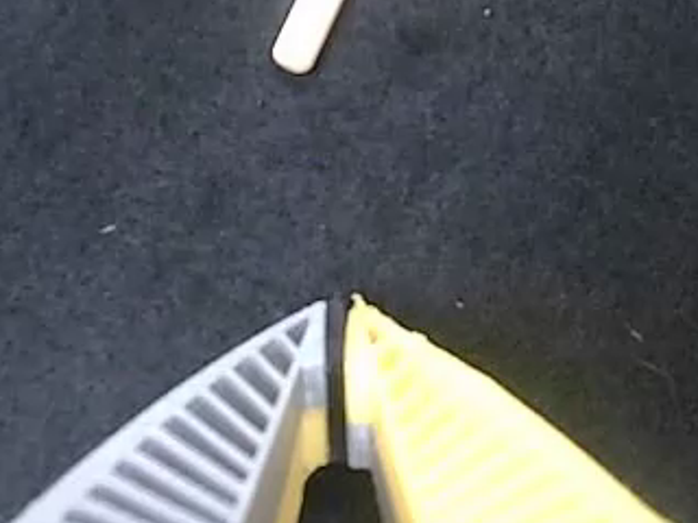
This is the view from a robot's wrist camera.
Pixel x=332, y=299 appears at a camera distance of 0.15 m.
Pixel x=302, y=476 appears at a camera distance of 0.13 m.
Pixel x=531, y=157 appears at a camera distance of 0.15 m.
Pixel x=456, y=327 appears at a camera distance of 0.15 m.
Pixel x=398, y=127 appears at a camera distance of 0.15 m.
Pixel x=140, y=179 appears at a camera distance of 0.15 m.
